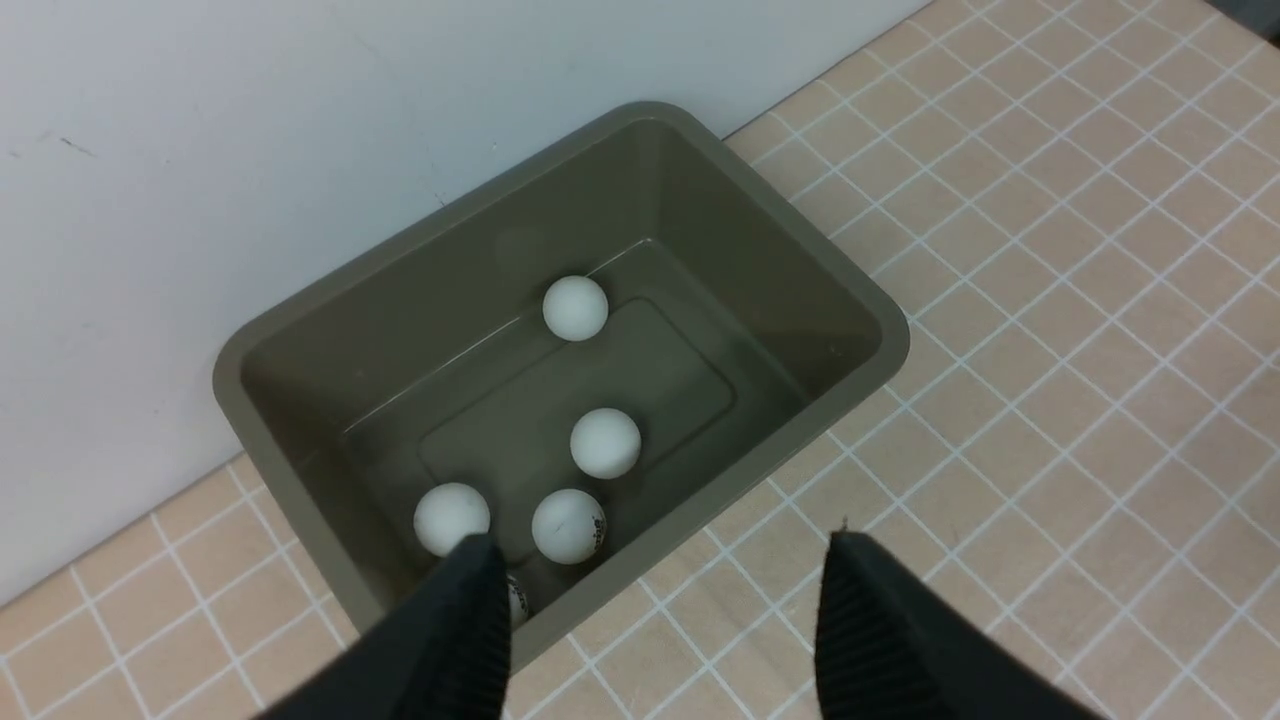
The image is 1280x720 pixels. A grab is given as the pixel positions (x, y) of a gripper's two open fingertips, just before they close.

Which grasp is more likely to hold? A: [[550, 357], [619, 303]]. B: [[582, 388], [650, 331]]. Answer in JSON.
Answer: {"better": "A", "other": "misses"}

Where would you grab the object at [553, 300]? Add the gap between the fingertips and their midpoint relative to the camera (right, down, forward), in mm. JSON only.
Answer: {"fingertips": [[550, 359], [619, 298]], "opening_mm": 60, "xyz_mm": [-36, -27, 560]}

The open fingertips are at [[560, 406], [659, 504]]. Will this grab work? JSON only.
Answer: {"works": true}

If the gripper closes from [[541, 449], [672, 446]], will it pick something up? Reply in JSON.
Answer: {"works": true}

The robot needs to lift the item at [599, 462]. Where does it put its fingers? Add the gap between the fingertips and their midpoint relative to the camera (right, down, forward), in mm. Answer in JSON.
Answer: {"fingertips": [[555, 462], [658, 450]], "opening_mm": 59, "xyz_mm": [-21, 49, 517]}

